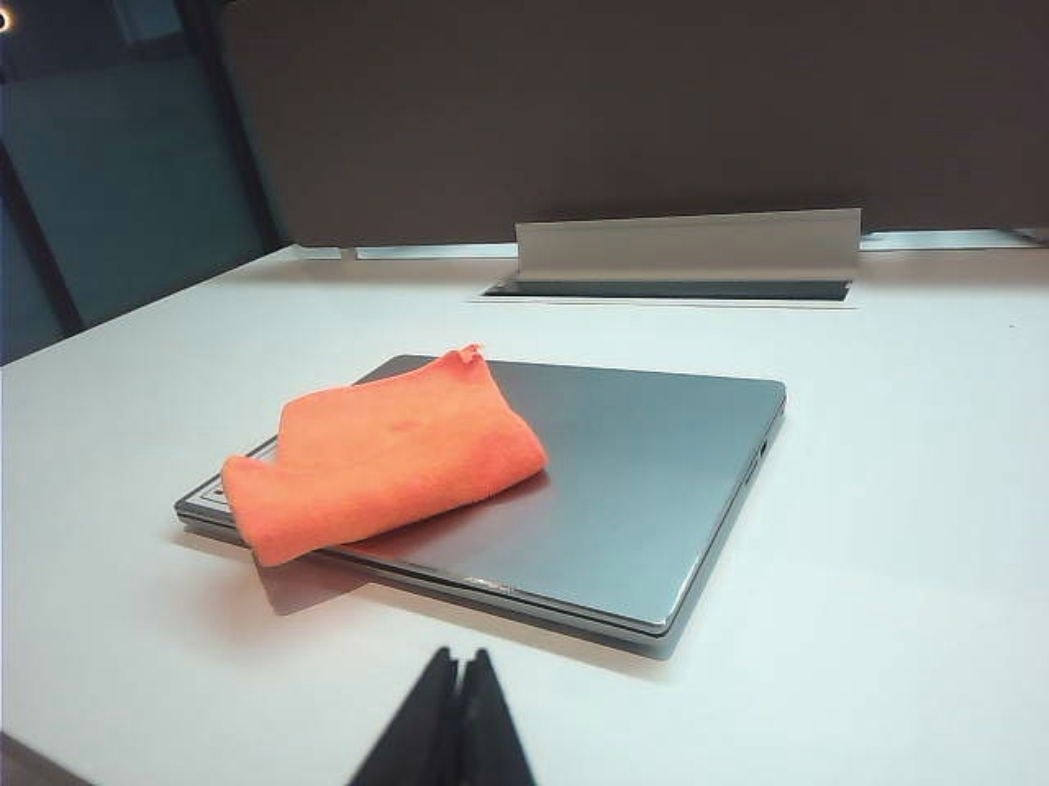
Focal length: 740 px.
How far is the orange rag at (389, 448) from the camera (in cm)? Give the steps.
Actual size: about 15.4 cm
Opposite edges: (230, 501), (510, 409)
Apparent size = sqrt((510 - 230)^2 + (501 - 409)^2) = 295 px
Distance from the camera = focal length * actual size / apparent size = 740 * 15.4 / 295 = 38.6 cm
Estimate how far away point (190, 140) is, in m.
2.53
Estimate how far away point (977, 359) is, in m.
0.50
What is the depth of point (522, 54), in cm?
79.3
